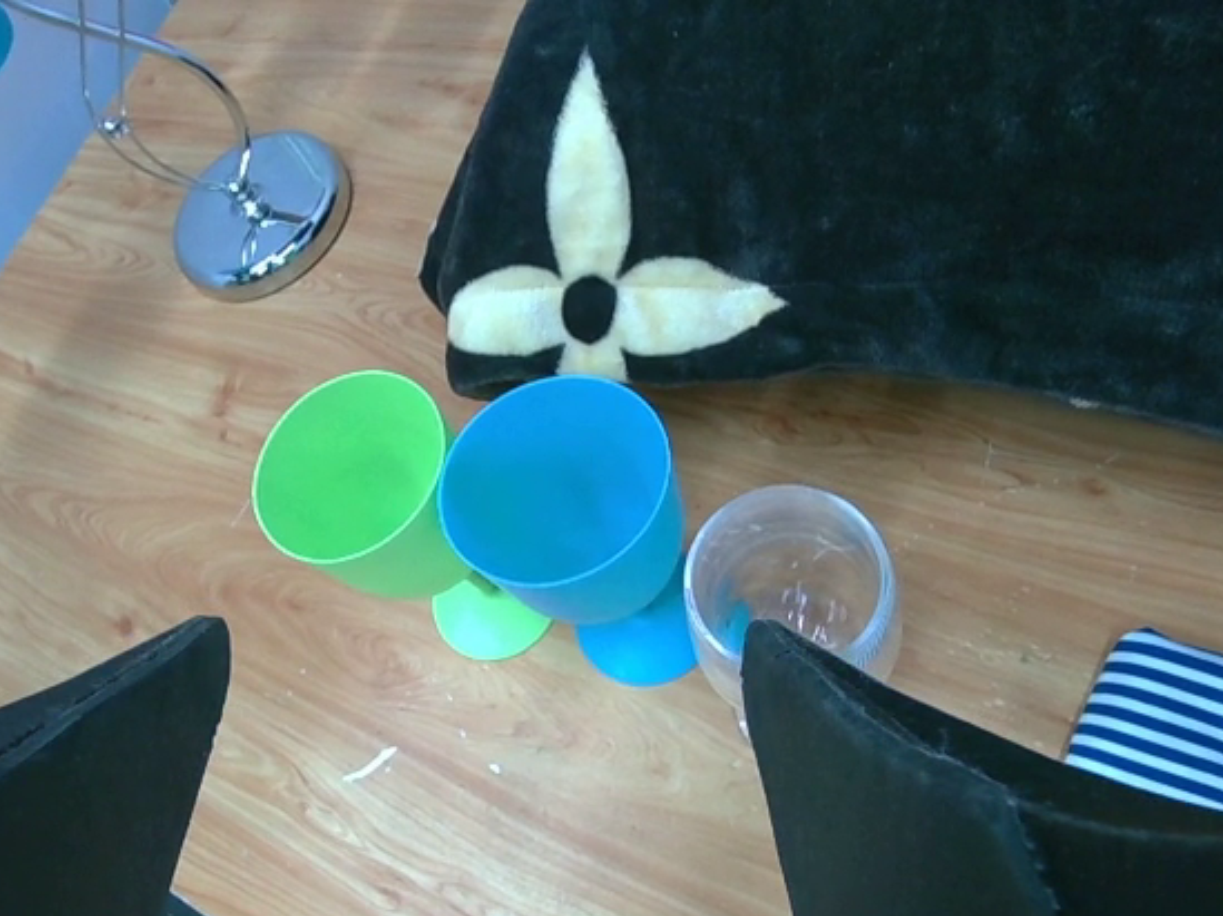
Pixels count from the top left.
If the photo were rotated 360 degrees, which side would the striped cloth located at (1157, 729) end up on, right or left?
Right.

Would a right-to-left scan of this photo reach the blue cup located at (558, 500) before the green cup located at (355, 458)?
Yes.

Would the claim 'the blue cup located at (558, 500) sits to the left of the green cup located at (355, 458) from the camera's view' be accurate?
No.

